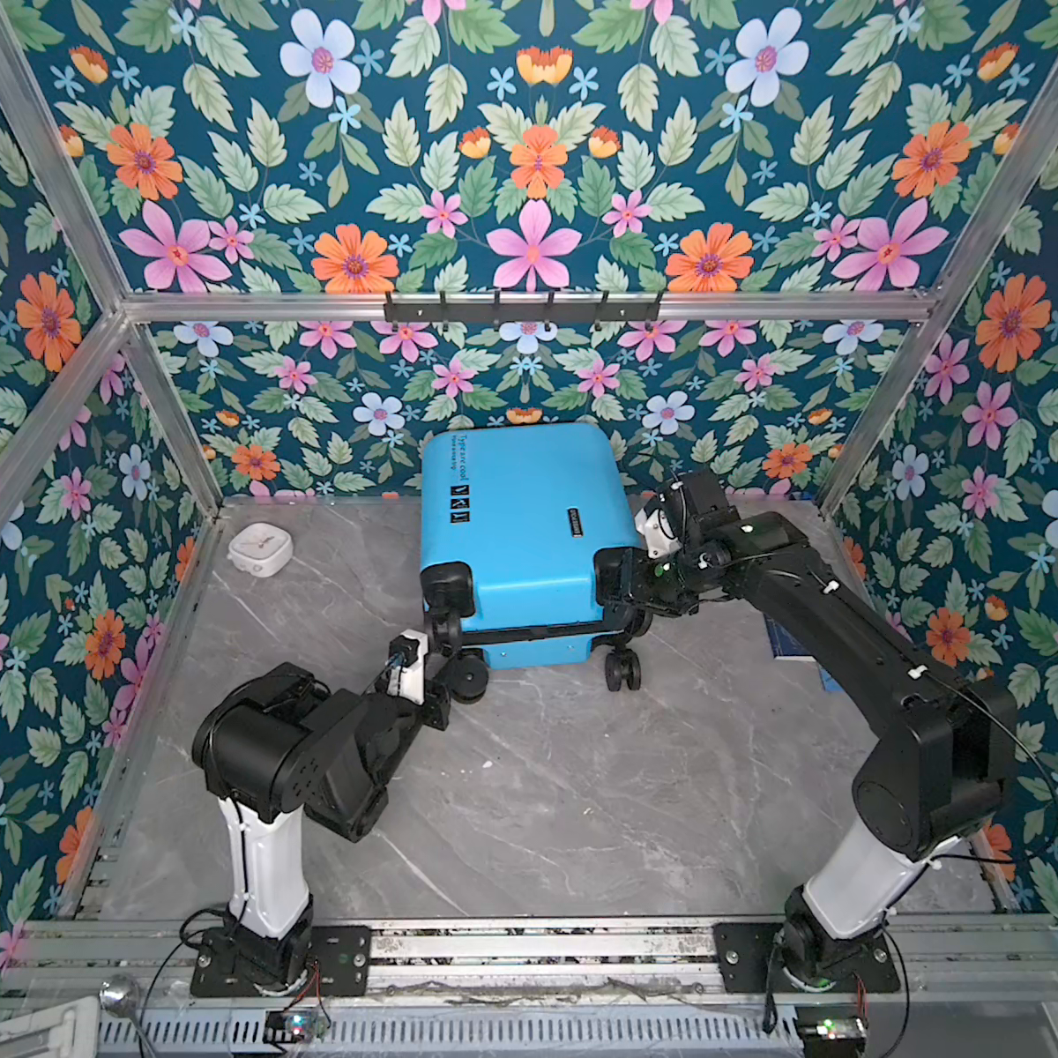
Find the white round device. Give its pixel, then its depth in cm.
(262, 550), 110.3 cm
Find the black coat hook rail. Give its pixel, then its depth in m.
(605, 310), 0.927 m
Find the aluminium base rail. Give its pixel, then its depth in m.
(555, 963), 0.758 m
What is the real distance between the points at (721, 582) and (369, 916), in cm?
57.6
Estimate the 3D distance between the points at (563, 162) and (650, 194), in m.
0.121
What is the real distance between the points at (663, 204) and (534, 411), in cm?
36.8
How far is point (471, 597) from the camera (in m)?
0.852
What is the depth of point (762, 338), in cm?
100.7
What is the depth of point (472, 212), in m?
0.855
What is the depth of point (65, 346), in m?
0.858
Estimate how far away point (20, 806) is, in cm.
78.0
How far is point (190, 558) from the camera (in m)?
1.190
